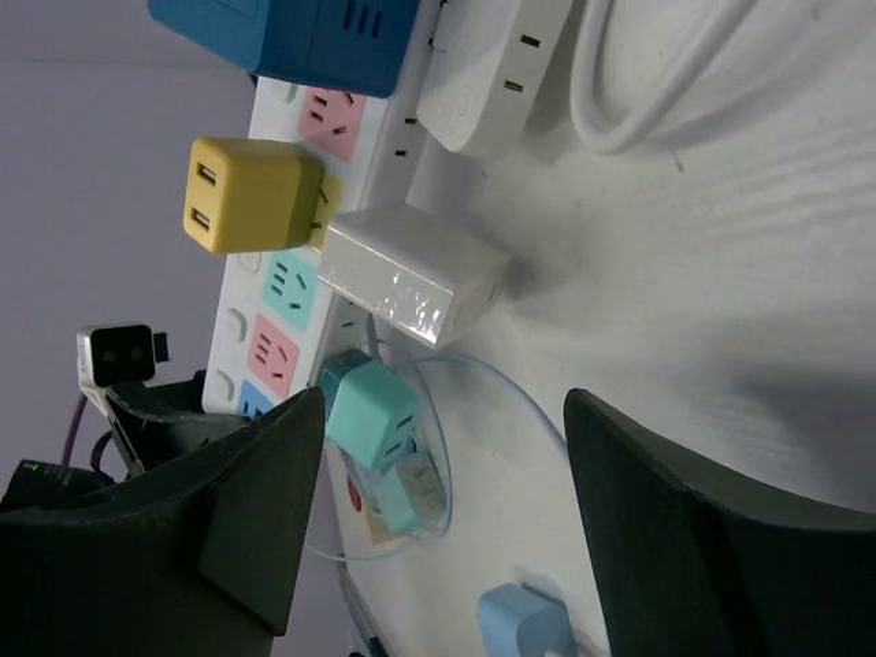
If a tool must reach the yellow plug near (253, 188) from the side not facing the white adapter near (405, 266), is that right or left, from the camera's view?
left
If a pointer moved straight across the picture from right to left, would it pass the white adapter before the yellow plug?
yes
